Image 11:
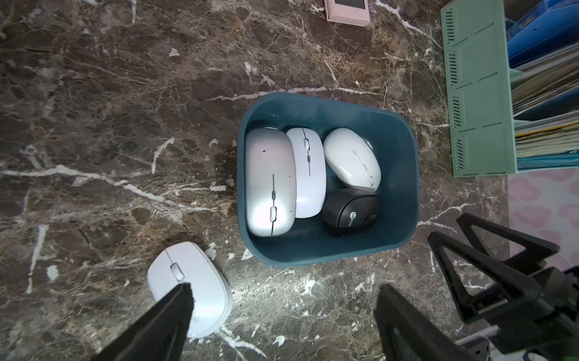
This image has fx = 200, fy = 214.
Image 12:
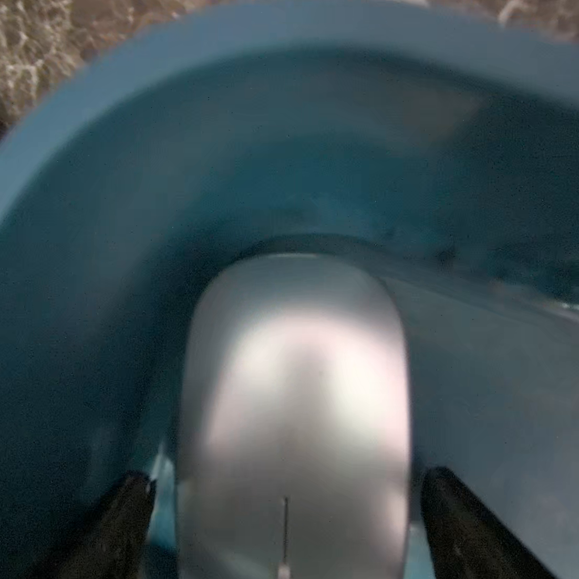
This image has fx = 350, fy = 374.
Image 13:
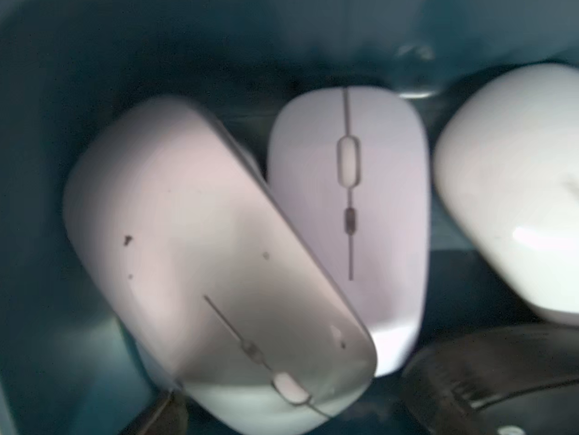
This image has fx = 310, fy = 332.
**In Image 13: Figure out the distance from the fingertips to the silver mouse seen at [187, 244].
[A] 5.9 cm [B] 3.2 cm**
A

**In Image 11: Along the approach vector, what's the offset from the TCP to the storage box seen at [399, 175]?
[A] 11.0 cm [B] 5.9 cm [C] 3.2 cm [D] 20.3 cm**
D

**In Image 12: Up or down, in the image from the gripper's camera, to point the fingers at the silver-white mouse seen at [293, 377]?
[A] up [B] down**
A

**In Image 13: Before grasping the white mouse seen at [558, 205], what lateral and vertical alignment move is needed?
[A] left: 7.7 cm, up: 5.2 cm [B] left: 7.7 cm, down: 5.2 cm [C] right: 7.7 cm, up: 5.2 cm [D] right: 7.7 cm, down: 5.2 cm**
C

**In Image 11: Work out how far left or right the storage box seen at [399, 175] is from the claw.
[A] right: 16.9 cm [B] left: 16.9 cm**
A

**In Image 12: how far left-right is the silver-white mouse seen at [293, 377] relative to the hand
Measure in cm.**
Right: 0.2 cm

